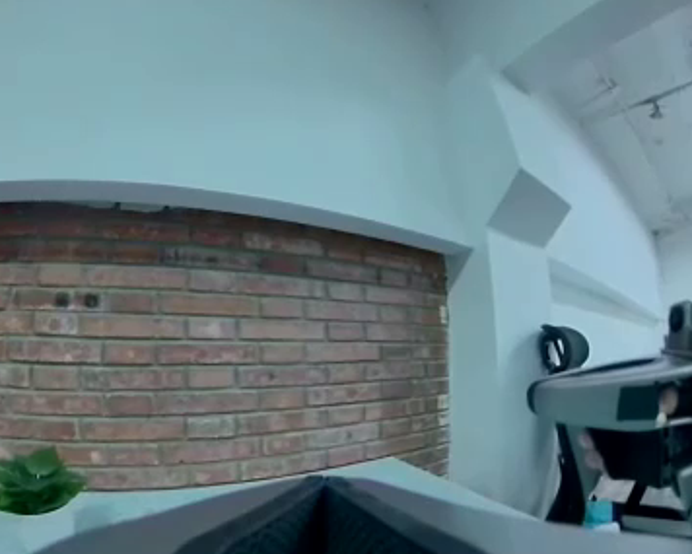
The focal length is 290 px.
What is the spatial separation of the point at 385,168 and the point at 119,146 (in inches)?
26.06

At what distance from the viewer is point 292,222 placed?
807 millimetres

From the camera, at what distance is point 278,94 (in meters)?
0.726

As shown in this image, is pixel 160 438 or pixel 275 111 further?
pixel 275 111

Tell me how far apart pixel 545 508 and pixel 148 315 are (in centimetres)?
148.5

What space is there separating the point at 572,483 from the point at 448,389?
496 mm

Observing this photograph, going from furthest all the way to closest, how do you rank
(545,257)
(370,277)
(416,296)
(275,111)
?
(545,257) > (416,296) > (370,277) > (275,111)

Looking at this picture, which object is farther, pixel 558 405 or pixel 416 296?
pixel 416 296

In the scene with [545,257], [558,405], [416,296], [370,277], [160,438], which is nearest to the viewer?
[558,405]

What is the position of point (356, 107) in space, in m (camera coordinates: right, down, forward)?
(0.036, -0.509, 0.846)

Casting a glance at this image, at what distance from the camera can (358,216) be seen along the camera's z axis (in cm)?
74.6

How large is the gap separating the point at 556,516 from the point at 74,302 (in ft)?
5.025

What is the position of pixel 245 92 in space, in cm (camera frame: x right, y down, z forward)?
(-24.3, -47.8, 68.2)

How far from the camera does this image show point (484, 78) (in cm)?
93.2

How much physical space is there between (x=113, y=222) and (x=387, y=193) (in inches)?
27.55

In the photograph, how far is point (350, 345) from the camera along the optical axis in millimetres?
799

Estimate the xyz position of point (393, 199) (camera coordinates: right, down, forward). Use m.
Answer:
(0.132, -0.218, 0.818)

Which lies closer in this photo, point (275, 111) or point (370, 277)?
point (275, 111)

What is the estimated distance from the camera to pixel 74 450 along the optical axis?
1.343 ft

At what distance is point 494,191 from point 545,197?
208 millimetres

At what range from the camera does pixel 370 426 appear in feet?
2.508

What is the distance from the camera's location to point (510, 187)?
85.1 cm

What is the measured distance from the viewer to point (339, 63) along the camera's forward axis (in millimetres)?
869
